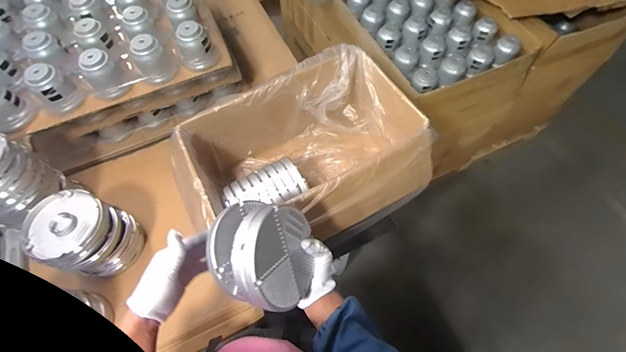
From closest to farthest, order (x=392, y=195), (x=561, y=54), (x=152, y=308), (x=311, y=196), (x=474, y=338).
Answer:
1. (x=152, y=308)
2. (x=311, y=196)
3. (x=392, y=195)
4. (x=561, y=54)
5. (x=474, y=338)

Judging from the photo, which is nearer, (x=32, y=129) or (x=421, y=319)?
(x=32, y=129)

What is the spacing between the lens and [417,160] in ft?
2.069

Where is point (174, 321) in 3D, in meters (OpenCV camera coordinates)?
(-0.292, 0.308, 0.663)

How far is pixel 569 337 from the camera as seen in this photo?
132.8 cm

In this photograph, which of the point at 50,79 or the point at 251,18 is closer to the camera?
the point at 50,79

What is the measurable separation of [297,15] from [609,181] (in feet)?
5.501

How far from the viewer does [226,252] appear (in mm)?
415

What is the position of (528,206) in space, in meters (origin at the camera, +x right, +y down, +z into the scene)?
(1.083, 0.152, 1.575)

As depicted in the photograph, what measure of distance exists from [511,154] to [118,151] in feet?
5.849

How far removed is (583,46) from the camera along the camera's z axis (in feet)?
3.470

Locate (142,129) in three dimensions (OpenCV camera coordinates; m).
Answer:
(-0.464, -0.127, 0.856)

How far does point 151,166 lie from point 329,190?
51.2 centimetres

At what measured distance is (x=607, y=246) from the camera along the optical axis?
138.7 centimetres

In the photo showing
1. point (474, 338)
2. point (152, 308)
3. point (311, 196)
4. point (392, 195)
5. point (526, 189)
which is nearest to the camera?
point (152, 308)

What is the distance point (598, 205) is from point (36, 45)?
211.1 centimetres

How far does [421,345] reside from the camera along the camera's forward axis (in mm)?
1426

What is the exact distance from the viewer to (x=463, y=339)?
4.620 feet

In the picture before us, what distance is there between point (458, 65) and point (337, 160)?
0.487 meters

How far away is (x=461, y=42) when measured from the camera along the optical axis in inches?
40.46

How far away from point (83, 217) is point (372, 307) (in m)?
1.319

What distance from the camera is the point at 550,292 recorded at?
4.670 feet

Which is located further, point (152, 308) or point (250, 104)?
point (250, 104)
